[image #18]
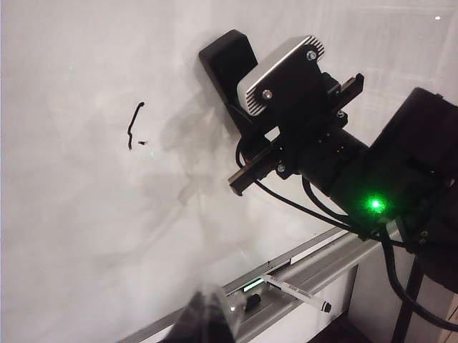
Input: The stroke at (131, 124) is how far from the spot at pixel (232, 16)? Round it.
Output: 16 centimeters
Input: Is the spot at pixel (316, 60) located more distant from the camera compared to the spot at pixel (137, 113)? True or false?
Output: false
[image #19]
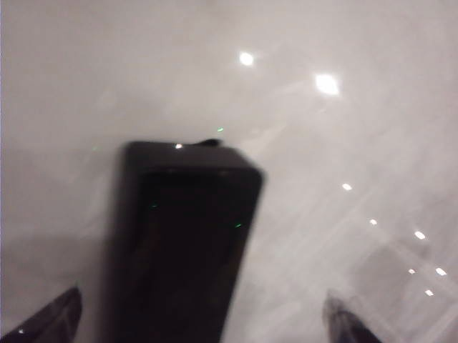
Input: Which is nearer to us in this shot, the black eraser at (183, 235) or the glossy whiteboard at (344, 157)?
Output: the black eraser
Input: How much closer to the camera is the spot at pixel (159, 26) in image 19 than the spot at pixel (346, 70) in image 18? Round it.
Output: 40 centimeters
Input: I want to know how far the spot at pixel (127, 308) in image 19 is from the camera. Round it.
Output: 12 centimeters
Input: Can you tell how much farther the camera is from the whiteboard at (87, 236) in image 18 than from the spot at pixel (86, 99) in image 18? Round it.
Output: 4 centimeters
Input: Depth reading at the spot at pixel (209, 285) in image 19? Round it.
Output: 13 centimeters
